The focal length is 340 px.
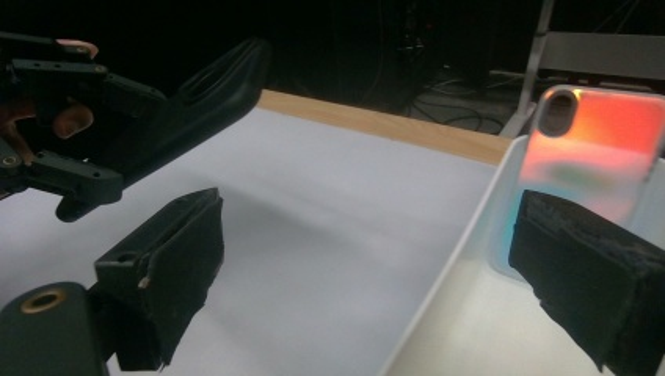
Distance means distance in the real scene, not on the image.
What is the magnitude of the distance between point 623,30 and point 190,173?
71.09 inches

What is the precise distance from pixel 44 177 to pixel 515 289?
31.5cm

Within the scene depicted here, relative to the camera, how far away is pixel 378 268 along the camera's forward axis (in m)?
0.30

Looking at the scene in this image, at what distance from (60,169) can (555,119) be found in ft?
1.01

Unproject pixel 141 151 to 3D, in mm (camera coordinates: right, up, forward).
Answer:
(-105, 20, 189)

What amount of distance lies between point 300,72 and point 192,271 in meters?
1.70

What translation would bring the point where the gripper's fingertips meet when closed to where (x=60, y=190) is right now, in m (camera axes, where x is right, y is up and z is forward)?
(-0.152, 0.005, 0.066)

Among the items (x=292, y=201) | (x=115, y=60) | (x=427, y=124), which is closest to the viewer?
(x=292, y=201)

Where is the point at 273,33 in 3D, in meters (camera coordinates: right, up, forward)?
(-0.264, 0.698, 1.545)

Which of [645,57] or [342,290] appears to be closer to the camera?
[342,290]

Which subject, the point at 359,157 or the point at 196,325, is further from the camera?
the point at 359,157

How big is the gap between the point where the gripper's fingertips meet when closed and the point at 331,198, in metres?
0.27

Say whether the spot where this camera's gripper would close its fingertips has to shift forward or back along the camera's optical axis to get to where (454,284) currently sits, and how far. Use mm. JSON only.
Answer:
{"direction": "forward", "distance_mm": 88}

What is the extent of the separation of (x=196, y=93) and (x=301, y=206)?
19.3 cm

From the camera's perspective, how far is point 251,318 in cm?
27.4

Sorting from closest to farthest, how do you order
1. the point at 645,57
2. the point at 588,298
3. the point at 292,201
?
the point at 588,298 → the point at 292,201 → the point at 645,57

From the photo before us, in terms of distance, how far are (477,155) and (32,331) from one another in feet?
1.51

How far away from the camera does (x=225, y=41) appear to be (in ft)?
4.61

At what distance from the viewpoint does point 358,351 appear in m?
0.24

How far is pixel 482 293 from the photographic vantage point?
263mm

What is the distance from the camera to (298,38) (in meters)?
1.55

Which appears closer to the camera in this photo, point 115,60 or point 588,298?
point 588,298

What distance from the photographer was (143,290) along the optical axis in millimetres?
61

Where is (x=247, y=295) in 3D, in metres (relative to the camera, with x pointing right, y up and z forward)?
(-0.073, -0.093, 0.292)

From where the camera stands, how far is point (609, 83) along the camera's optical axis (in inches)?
67.03

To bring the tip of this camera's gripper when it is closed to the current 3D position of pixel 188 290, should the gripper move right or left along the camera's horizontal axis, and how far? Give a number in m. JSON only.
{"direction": "left", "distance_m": 0.041}

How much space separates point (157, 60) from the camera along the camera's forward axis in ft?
3.86
